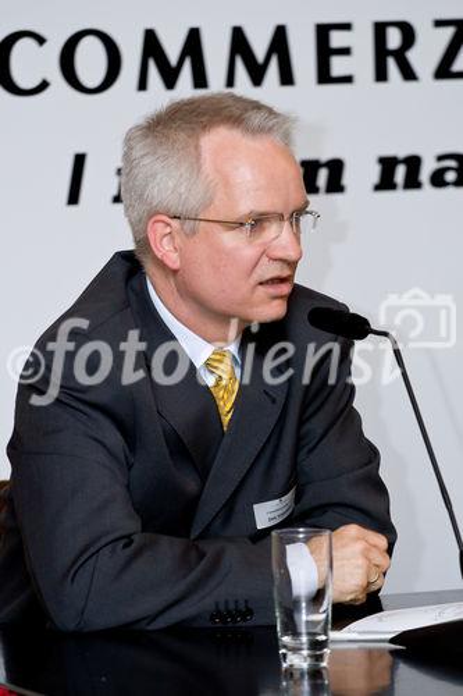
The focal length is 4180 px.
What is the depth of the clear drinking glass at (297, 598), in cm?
367.8
